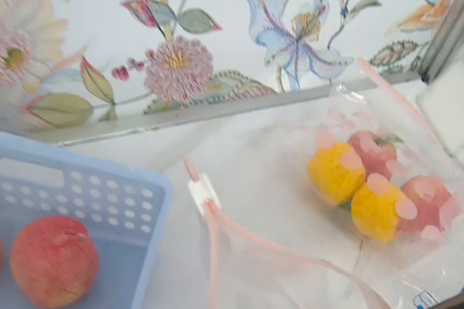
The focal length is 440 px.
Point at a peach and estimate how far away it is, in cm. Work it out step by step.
Location: (55, 260)
Edge pixels: (35, 220), (72, 302)
Size in pixels = √((72 − 35)² + (302 − 220)²) = 90 px
Actual size ≈ 6.7 cm
Depth = focal length × actual size ÷ size in pixels = 440 × 6.7 ÷ 90 = 32.8 cm
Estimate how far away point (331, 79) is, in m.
0.698
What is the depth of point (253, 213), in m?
0.475
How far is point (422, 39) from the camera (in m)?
0.746
